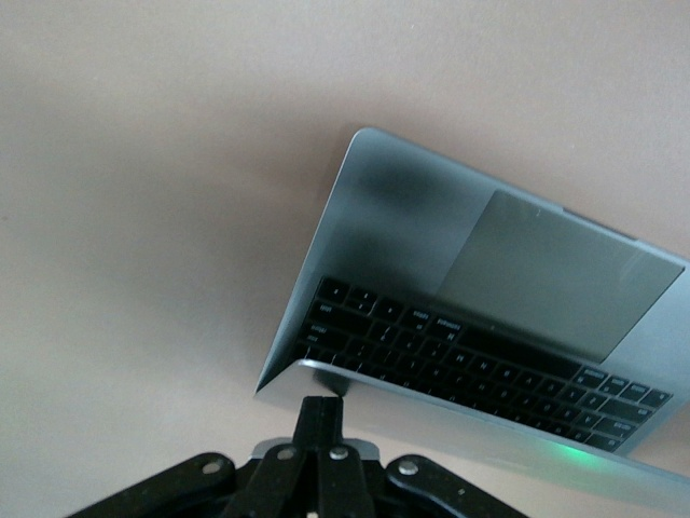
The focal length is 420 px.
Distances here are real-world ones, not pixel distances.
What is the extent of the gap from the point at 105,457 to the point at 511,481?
1.133ft

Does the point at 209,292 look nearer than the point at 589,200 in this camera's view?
No

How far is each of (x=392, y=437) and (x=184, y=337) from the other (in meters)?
0.17

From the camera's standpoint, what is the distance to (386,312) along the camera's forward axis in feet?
0.89

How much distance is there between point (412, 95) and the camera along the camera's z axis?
0.21 meters

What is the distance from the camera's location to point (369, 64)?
20.7cm

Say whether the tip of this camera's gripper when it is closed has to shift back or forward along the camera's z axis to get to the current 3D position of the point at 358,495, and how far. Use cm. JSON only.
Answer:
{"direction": "back", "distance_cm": 7.2}

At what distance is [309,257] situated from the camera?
0.25 metres

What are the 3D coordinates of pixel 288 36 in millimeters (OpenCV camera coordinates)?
(-29, -110, 201)

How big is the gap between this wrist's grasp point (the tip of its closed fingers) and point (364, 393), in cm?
2.5

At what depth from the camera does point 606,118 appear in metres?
0.22

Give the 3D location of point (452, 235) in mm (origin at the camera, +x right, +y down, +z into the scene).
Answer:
(61, -16, 246)

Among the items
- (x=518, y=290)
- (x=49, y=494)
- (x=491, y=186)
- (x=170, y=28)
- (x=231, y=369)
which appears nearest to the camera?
(x=170, y=28)

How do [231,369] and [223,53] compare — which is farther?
[231,369]

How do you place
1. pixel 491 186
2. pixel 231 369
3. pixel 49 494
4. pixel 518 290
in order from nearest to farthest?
pixel 491 186 < pixel 518 290 < pixel 231 369 < pixel 49 494

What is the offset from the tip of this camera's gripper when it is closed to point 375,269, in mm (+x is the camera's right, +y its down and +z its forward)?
(27, -59, 93)

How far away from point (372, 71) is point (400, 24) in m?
0.03

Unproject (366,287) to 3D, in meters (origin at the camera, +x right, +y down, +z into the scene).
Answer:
(0.011, 0.015, 0.263)

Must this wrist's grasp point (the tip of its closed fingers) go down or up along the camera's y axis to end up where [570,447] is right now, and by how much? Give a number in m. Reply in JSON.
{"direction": "down", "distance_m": 0.021}

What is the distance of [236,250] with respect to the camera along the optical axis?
257mm

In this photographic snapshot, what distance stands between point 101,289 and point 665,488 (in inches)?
13.60

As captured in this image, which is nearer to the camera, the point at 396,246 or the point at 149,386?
the point at 396,246

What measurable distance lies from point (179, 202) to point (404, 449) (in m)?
0.25

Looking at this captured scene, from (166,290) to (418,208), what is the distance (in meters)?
0.17

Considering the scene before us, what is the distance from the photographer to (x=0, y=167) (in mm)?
233

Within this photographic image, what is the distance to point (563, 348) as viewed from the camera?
286 millimetres

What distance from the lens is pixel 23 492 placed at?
1.222 ft
